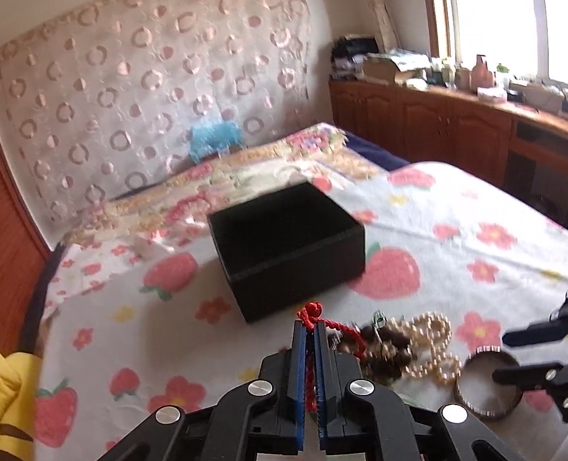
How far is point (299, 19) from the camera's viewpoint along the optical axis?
1.79m

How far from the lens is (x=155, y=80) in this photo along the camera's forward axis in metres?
1.66

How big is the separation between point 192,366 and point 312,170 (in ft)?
3.46

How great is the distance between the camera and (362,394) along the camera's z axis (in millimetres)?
68

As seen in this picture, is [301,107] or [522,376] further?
[301,107]

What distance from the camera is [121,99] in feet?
5.30

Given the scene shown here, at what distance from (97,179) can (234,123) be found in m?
1.06

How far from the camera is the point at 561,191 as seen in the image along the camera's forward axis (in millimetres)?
1074

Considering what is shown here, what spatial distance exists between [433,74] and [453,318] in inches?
73.63

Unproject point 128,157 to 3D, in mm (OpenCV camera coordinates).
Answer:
(-1083, -518, 1812)

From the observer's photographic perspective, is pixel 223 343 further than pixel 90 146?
No

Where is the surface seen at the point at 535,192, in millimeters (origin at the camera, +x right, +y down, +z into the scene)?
(1458, -263, 1263)

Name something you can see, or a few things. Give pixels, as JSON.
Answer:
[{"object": "red cord bracelet", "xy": [310, 314]}, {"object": "yellow plush toy", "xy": [6, 434]}]

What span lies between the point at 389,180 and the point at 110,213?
122.1cm

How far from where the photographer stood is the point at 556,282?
21.0 cm

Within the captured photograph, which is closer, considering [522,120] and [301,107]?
[522,120]

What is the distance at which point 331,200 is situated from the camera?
30.3 centimetres

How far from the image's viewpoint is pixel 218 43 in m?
1.71
